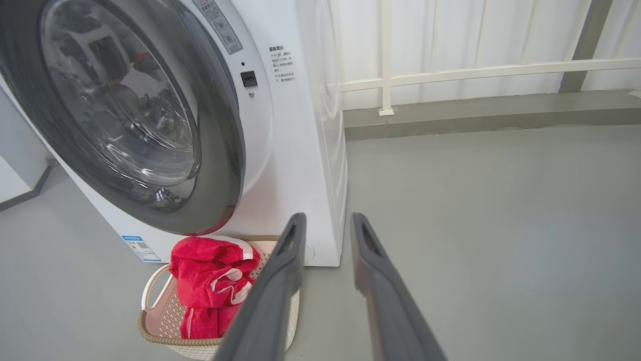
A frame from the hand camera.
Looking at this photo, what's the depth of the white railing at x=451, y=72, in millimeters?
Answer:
roughly 1088 mm
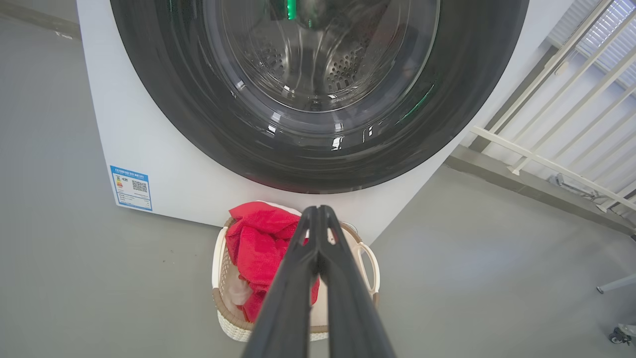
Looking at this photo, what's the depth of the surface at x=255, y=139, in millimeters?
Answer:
roughly 373 mm
